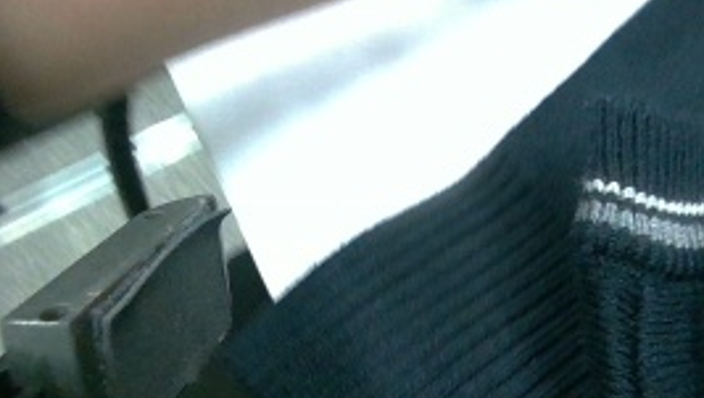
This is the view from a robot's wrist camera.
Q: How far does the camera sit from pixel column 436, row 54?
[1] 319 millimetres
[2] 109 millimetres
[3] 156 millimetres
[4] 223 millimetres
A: [3]
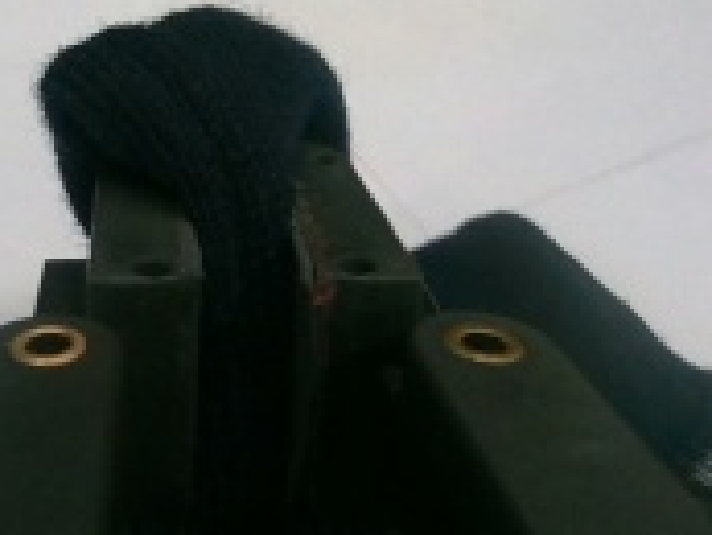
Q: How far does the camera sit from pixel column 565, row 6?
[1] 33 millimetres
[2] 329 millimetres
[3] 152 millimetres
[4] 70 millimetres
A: [2]
